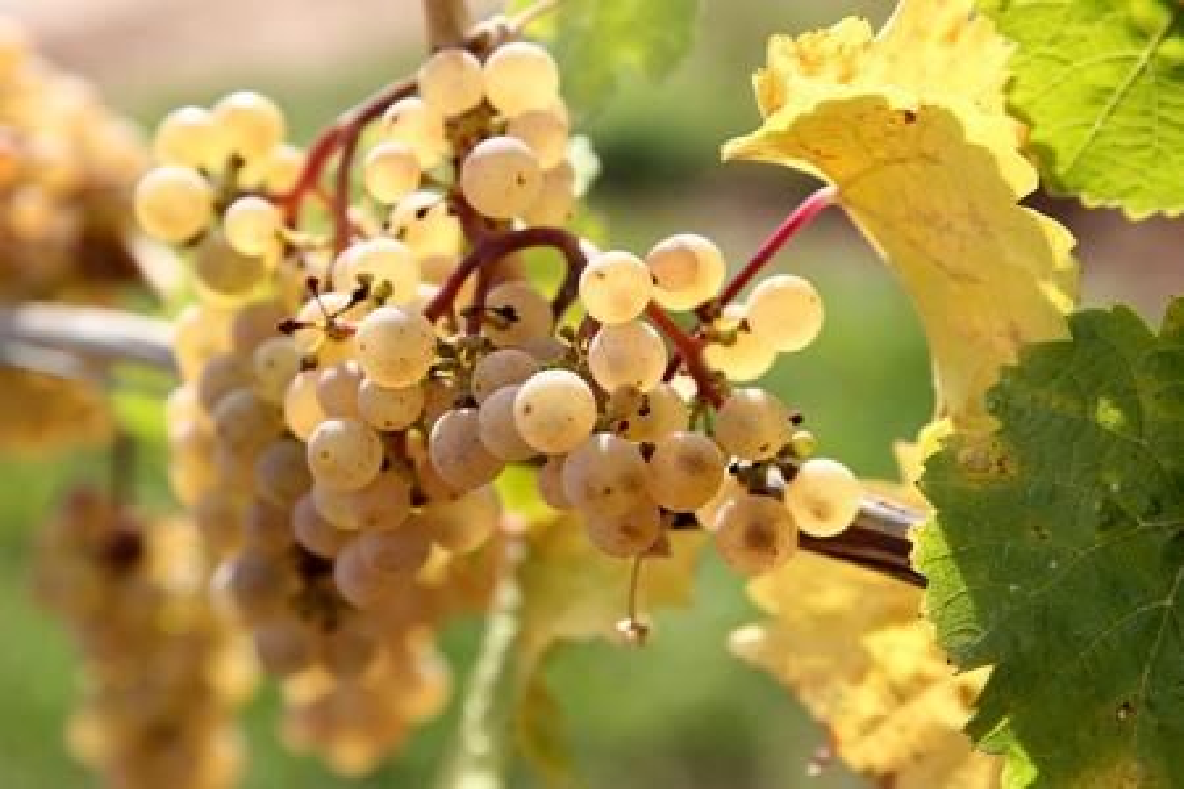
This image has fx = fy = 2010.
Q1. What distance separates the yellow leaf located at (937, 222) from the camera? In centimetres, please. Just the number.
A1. 33.1

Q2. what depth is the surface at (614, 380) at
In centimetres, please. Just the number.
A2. 30.7

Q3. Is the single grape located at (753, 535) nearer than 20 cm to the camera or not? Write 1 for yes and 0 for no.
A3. 0

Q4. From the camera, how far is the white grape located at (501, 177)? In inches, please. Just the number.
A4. 13.2

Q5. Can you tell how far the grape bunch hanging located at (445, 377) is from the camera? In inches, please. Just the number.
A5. 12.7

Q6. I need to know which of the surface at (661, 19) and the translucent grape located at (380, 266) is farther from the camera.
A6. surface at (661, 19)

